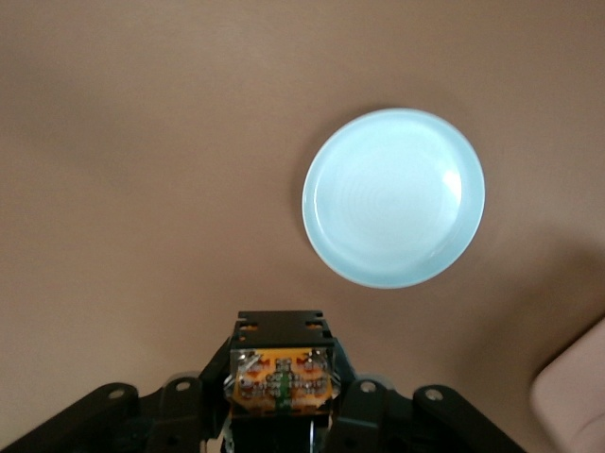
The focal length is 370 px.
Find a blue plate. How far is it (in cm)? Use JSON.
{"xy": [392, 197], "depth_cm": 38.8}
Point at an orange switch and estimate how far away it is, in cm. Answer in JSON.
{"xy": [283, 378], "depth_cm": 12.1}
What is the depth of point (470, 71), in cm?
35.4
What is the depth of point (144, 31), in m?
0.348
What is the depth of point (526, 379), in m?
0.456
